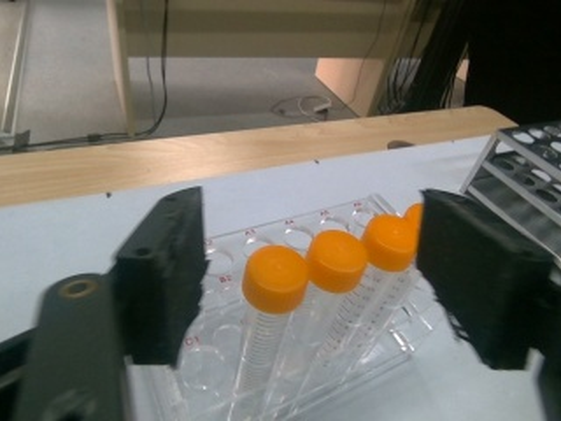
I want to know how far the spot at pixel (213, 48) is from the camera. Report lengths in cm. Just the number.
Answer: 140.3
Find the distance between the spot at pixel (518, 386) and the camera. Report lengths in cm. Just the number.
Answer: 24.0
Estimate depth: the spot at pixel (365, 320). Report lengths in cm. Just the number.
Answer: 17.4
The spot at pixel (20, 204) — depth (cm)? Just the number.
Answer: 28.3
Looking at this photo, what's the depth of the spot at pixel (277, 34) (cm)? Just the number.
Answer: 146.3
How far is the spot at pixel (344, 27) located from the spot at pixel (20, 204) (cm)? Just the number.
Answer: 151.8
